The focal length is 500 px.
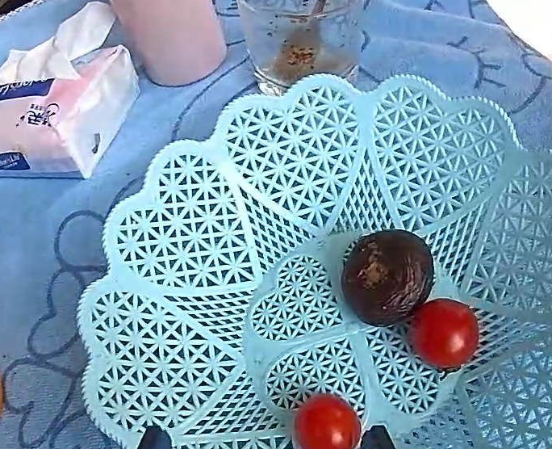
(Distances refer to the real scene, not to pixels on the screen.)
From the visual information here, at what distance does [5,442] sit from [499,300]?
0.848 feet

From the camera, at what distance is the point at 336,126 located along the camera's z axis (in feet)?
0.807

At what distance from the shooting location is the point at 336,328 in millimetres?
221

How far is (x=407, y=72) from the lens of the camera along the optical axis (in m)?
0.313

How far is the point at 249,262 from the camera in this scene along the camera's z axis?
0.816 ft

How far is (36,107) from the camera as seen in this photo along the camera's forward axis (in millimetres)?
294

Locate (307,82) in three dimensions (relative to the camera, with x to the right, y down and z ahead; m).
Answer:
(0.016, -0.070, 0.239)

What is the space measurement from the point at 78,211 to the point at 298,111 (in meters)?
0.148

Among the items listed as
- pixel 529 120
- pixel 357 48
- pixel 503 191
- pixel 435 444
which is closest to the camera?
pixel 435 444

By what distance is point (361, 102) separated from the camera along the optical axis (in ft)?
0.787

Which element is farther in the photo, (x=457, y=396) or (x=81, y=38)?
(x=81, y=38)

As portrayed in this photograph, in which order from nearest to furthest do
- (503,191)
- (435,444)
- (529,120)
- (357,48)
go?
(435,444) < (503,191) < (529,120) < (357,48)

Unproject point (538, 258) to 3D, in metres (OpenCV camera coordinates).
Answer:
(0.114, 0.010, 0.194)

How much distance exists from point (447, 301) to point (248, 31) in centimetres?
19.4

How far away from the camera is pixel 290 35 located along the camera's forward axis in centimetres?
26.8

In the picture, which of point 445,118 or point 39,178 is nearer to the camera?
point 445,118

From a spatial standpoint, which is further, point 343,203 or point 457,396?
point 343,203

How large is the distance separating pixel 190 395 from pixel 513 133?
18.4cm

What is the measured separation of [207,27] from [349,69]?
0.105m

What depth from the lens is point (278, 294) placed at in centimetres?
23.9

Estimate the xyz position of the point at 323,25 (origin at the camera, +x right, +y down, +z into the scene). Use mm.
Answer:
(26, -112, 260)

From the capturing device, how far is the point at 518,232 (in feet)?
0.672

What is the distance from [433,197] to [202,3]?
20.5 centimetres
